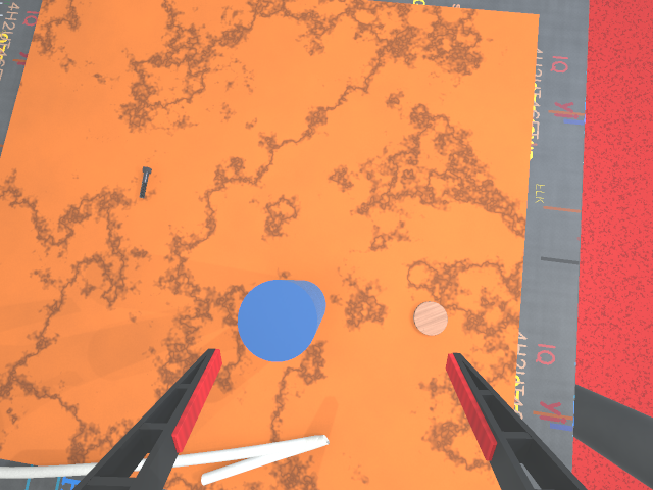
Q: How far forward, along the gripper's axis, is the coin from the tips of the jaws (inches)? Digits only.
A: 2.3
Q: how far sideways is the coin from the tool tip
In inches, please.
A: right by 2.2
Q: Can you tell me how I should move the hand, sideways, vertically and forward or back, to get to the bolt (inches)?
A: left by 4.6 / up by 1.7 / forward by 3.9
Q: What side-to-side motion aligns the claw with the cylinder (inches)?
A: left by 0.7
